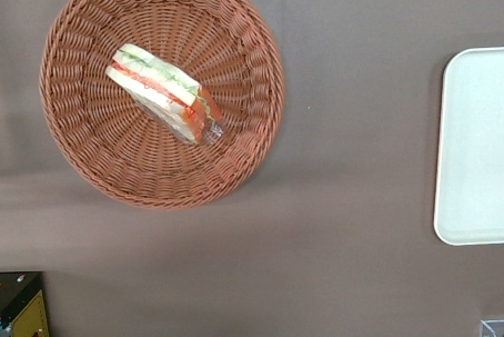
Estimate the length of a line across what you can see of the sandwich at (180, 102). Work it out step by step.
Real span: about 16.8 cm
Opposite edges: (117, 50), (220, 136)
Span in the image = sqrt((220 - 117)^2 + (136 - 50)^2) = 134 px
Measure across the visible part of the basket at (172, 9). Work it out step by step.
Real span: about 29.2 cm
Opposite edges: (40, 85), (282, 85)
Span in the image = 282 - 40 = 242 px
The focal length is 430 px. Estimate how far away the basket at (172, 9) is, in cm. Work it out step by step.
Depth = focal length * real span / span in the image = 430 * 29.2 / 242 = 51.9 cm
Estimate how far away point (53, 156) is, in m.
0.60
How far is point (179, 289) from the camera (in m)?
0.64
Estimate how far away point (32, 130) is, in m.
0.59
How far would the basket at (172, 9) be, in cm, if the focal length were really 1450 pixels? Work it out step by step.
Depth = focal length * real span / span in the image = 1450 * 29.2 / 242 = 175.0 cm
